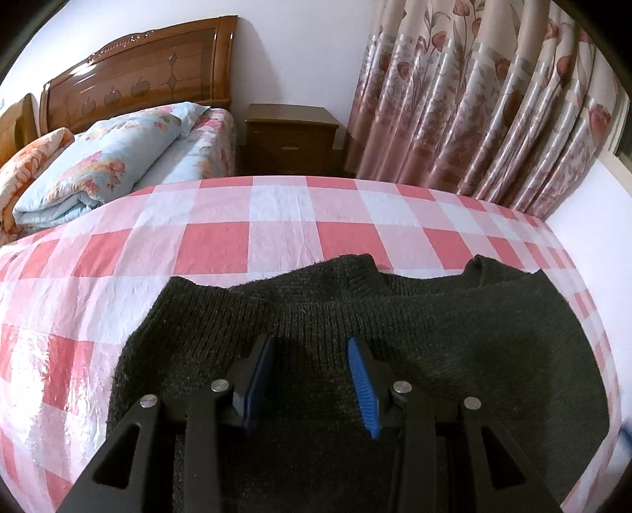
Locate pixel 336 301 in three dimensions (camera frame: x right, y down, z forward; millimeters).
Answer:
(13, 14, 137)

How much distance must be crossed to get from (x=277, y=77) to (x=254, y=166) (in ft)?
1.879

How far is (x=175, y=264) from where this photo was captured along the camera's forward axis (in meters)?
0.158

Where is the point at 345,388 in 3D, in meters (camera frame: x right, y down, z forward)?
(0.015, 0.051, 0.102)

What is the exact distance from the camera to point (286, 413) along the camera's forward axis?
93 mm

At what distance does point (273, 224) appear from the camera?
0.197 meters

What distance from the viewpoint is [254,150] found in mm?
1069

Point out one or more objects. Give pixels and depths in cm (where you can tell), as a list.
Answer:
- dark knitted sweater (454, 347): 12.1 cm
- nightstand (290, 136): 103.8 cm
- wooden headboard (138, 91)

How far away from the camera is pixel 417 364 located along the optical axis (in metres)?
0.114

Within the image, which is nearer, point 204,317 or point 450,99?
point 204,317

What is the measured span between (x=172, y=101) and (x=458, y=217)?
143.2 centimetres

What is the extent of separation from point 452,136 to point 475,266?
1.946 ft

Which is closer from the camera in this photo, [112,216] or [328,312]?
[328,312]

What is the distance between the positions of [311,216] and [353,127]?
1.236m

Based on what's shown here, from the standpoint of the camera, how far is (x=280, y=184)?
23.4 cm

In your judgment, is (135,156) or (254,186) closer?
(254,186)

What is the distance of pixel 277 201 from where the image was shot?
0.708ft

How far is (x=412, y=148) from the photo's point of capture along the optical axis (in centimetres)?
74.7
